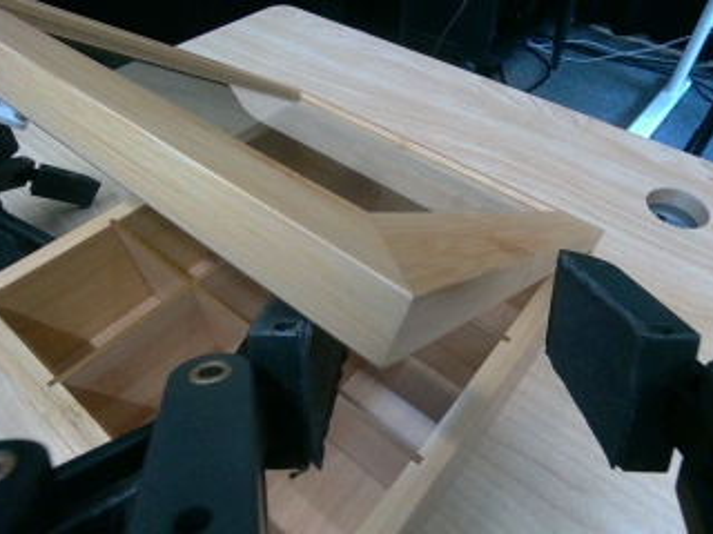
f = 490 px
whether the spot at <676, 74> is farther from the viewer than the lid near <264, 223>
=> Yep.
